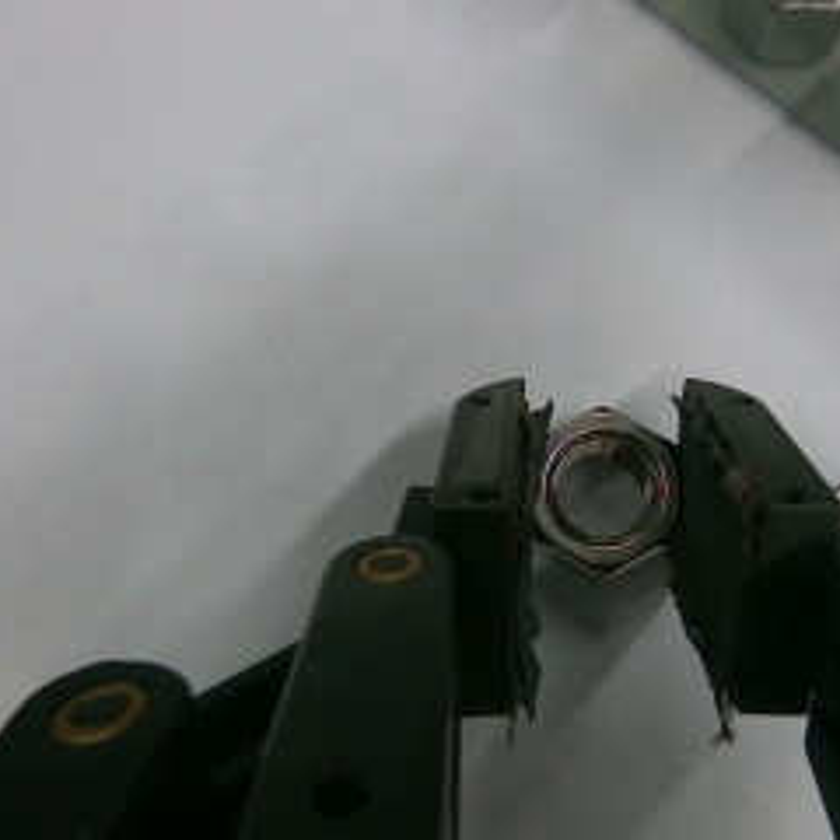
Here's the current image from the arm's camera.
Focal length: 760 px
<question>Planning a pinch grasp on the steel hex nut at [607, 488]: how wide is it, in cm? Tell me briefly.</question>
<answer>1.7 cm wide.</answer>
